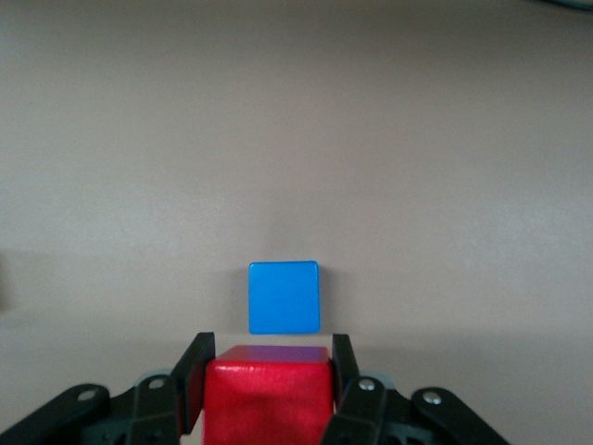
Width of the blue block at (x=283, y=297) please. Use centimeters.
5.0 cm
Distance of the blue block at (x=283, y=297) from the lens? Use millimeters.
247 mm
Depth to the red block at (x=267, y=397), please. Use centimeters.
13.7 cm
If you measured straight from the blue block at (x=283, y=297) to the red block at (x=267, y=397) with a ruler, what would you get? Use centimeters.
11.1 cm
